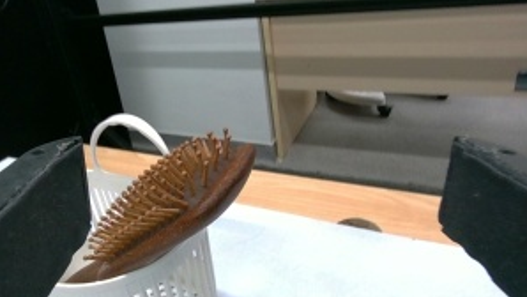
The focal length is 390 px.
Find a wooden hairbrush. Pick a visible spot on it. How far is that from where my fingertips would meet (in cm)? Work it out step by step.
Where the fingertips would meet: pixel (259, 149), depth ~ 11.2 cm
Wooden hairbrush: pixel (181, 193), depth ~ 20.4 cm
Forward = object depth - fingertip depth = 20.4 - 11.2 = 9.2 cm
Right of the fingertips ~ -3.4 cm
Down from the fingertips ~ 2.9 cm
Distance = sqrt(forward**2 + right**2 + down**2) = sqrt(9.2**2 + (-3.4)**2 + 2.9**2) = 10.2 cm
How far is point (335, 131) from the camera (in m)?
1.805
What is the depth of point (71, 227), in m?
0.086
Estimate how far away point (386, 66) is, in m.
1.324
